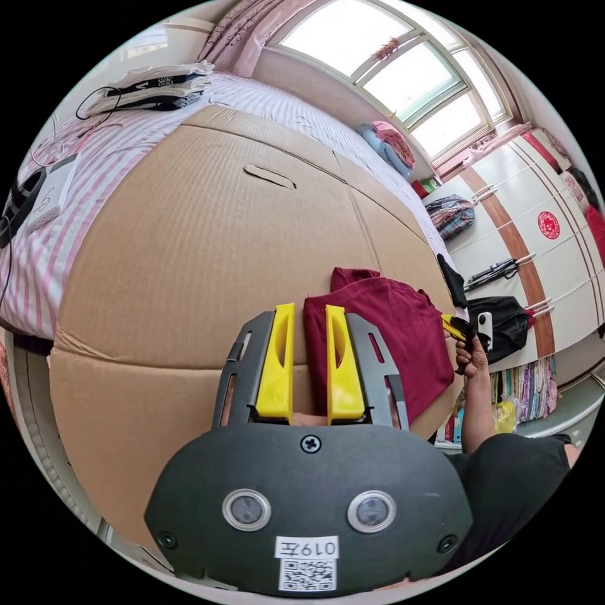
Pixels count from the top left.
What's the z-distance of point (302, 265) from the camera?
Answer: around 352 mm
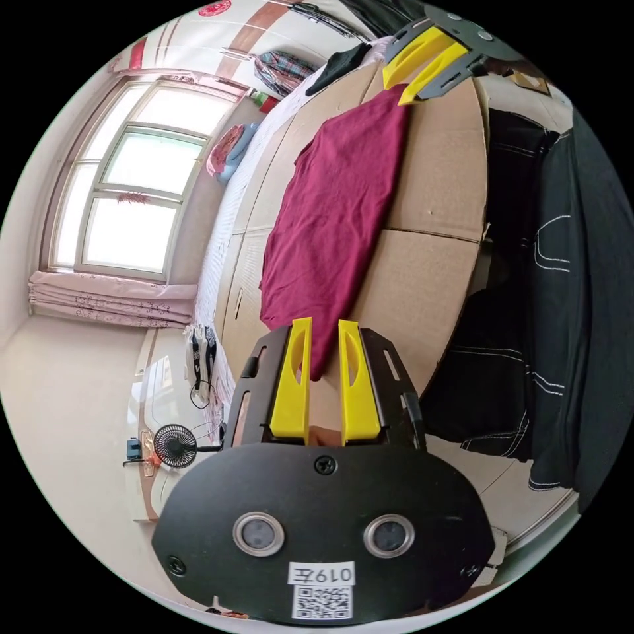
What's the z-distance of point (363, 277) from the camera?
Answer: around 301 mm
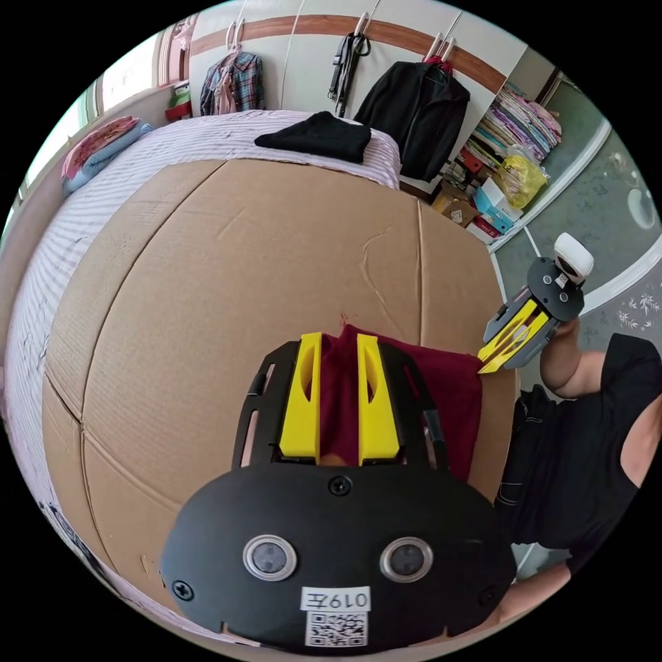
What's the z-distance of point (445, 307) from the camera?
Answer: around 550 mm
